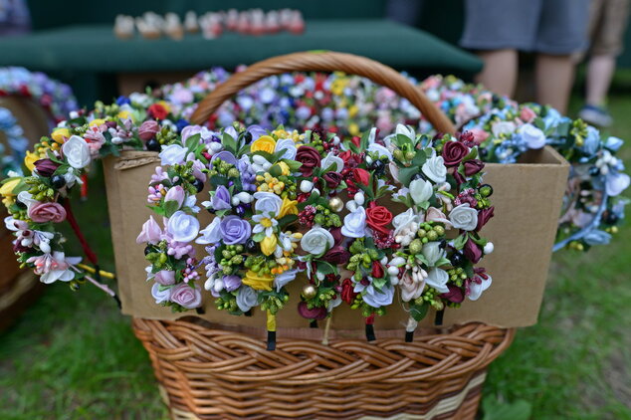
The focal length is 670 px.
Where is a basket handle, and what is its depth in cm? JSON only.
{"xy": [324, 65], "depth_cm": 68.8}
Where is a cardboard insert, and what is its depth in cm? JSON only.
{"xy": [506, 266], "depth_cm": 64.9}
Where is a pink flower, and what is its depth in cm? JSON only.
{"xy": [47, 213], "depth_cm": 59.3}
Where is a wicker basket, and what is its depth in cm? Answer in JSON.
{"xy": [304, 354], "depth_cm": 64.1}
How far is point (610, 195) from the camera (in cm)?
69.3
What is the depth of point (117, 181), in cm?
62.6
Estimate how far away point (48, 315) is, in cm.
96.0
